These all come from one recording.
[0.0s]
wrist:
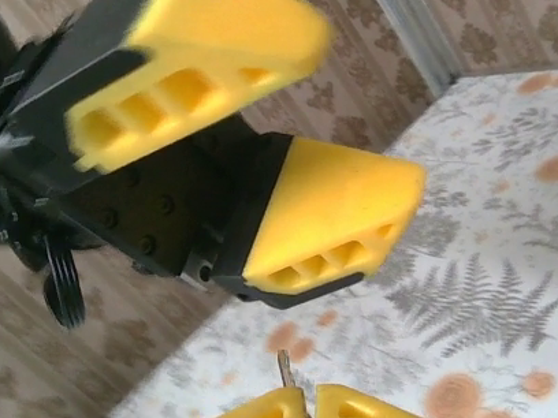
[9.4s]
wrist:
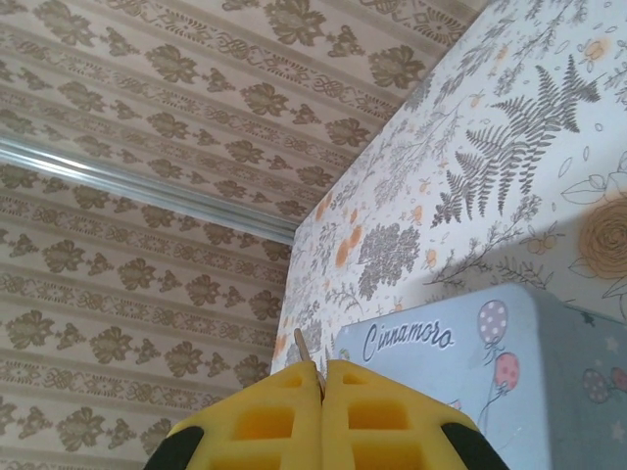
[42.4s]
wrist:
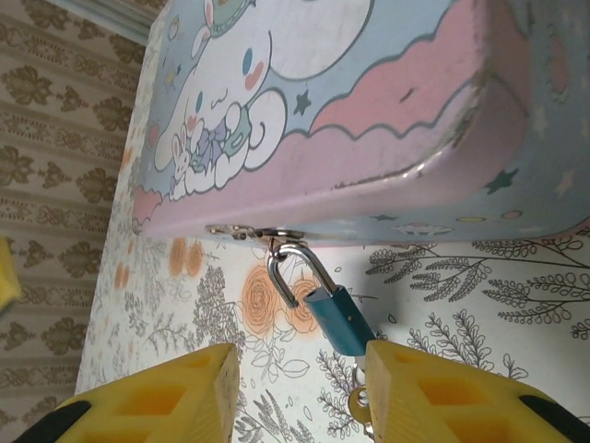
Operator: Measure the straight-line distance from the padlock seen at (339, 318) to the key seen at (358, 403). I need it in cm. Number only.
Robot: 4.2
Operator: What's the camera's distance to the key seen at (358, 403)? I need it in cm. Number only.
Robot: 14.1
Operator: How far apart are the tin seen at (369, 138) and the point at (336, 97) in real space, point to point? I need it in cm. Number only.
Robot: 1.4
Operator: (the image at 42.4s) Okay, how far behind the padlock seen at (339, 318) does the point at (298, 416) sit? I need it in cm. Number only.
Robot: 4.2
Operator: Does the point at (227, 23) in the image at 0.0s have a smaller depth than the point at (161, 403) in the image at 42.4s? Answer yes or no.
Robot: no
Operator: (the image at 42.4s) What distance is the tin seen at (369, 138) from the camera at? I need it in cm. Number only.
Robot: 6.1
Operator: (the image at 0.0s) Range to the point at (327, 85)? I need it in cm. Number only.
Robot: 76.5
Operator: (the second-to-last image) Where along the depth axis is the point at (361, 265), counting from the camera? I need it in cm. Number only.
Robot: 46.5
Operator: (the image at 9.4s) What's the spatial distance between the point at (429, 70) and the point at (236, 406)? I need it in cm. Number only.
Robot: 49.6
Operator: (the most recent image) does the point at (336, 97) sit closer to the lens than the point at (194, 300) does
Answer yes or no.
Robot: yes
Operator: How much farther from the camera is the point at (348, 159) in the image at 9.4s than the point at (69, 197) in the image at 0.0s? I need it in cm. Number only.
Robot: 51.6
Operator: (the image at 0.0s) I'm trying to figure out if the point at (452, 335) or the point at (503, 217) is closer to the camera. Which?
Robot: point at (452, 335)
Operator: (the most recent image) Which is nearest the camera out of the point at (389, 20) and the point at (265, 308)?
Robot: point at (389, 20)
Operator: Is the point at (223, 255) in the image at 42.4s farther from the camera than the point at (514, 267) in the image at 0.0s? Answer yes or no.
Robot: no
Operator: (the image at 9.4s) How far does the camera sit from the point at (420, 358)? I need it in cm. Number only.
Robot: 18.3
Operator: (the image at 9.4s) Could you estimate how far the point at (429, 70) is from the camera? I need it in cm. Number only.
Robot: 47.7
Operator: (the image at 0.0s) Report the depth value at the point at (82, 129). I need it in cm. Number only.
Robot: 12.0
